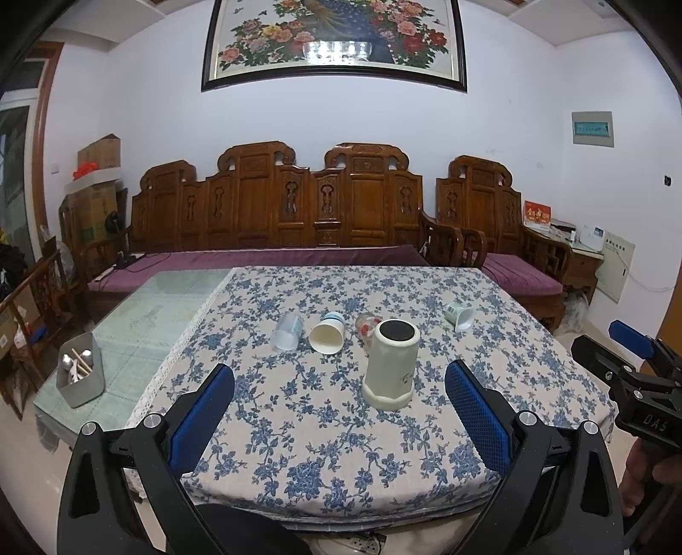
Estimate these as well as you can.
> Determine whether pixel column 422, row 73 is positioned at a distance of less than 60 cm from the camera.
no
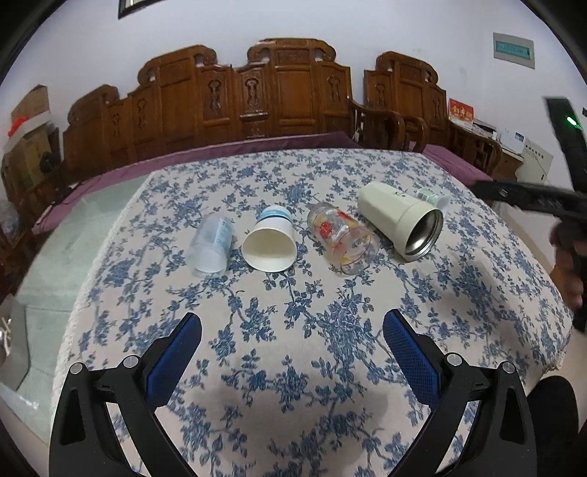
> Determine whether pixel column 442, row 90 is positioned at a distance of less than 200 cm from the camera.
yes
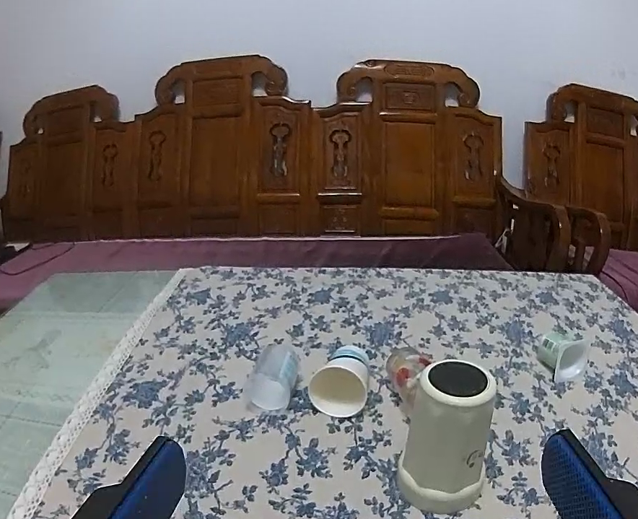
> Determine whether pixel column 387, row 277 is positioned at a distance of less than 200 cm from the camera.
yes
